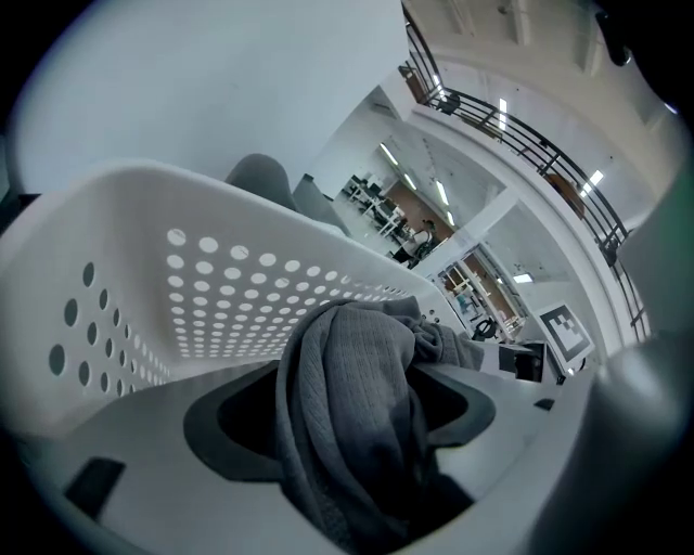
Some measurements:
the basket walls at pixel column 217, row 294 z-depth ... 9 cm.
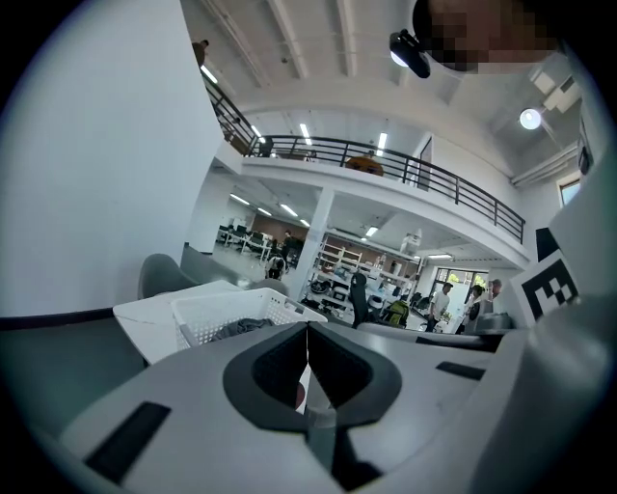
the grey clothes at pixel column 241, row 328 z-depth ... 37 cm.
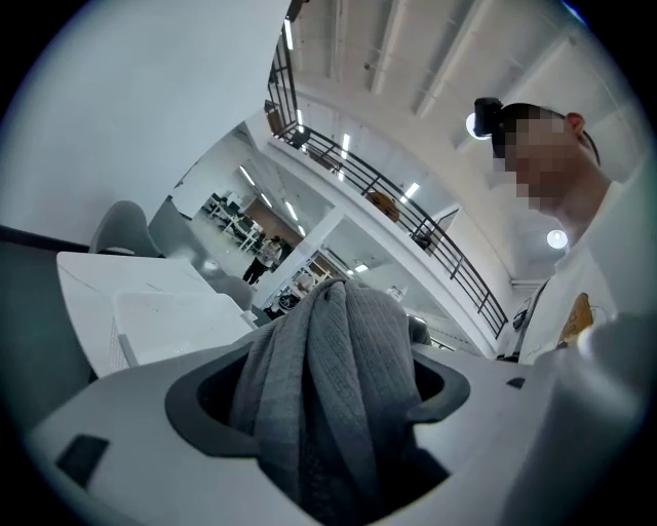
point column 396, row 263 z-depth ... 283 cm.
